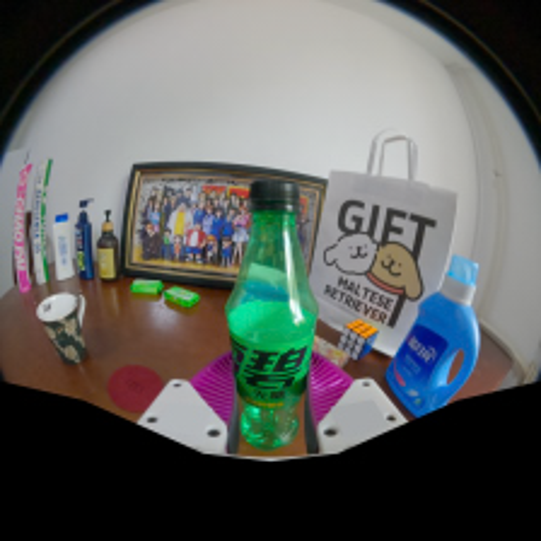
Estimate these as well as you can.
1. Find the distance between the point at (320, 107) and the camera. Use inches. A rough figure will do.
22 inches
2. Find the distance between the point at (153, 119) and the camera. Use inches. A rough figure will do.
20 inches
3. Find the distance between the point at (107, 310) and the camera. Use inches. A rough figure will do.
14 inches
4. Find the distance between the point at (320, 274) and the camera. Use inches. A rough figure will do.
20 inches
